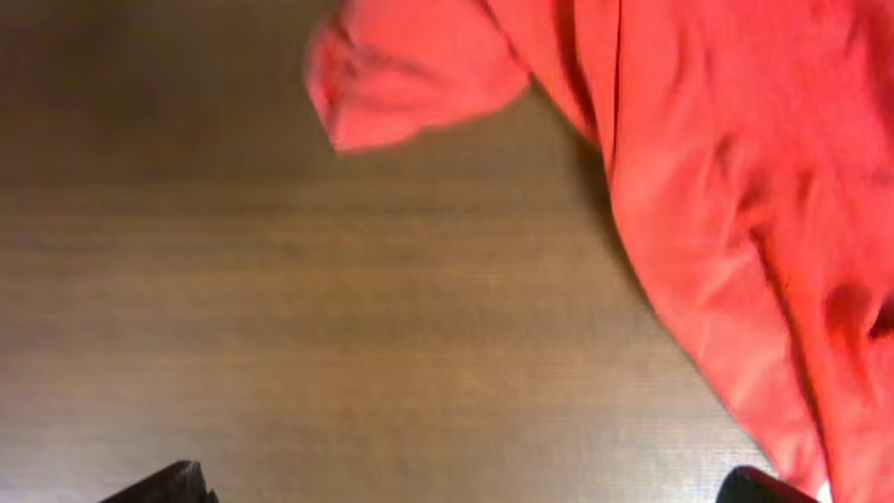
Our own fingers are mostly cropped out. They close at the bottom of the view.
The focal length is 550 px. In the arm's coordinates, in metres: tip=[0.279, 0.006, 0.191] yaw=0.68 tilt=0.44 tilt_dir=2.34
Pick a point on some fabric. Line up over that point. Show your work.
Fabric: pixel (791, 110)
Going straight down, the gripper lands at: (481, 361)
Gap right in the image ≈ 0.163 m
Gap up in the image ≈ 0.133 m
Image right, in the arm's axes = (cos(yaw), sin(yaw)) = (cos(0.68), sin(0.68)) = (0.778, 0.629)
Image up, in the arm's axes = (-sin(yaw), cos(yaw)) = (-0.629, 0.778)
Move = gap right × image right + gap up × image up = 0.163 × (0.778, 0.629) + 0.133 × (-0.629, 0.778) = (0.043, 0.206) m
Target = tip + move = (0.279, 0.006) + (0.043, 0.206) = (0.322, 0.212) m
Length of the move = √(0.043² + 0.206²) = 0.210 m
Lined up to begin with (within 0.02 m)? 0.210 ≥ 0.02, so no
